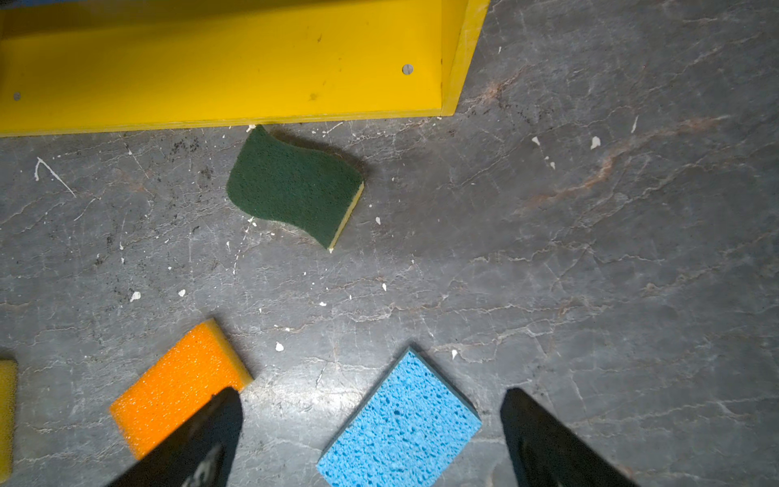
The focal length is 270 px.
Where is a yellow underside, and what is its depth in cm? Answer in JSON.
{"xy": [117, 65], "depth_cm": 28.7}
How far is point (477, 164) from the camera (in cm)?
24.4
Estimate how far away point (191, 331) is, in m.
0.245
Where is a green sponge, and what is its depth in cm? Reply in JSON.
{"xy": [293, 185], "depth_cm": 23.7}
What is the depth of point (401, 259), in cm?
24.5
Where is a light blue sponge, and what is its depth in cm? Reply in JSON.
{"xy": [404, 437], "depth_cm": 21.9}
